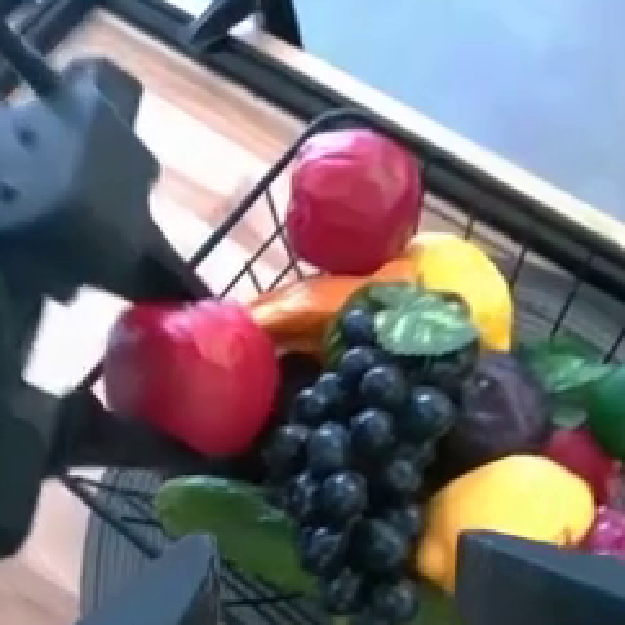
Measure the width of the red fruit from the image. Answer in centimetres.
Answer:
It measures about 5.8 centimeters.
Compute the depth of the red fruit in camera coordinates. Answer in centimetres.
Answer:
Its depth is about 36.5 centimeters.
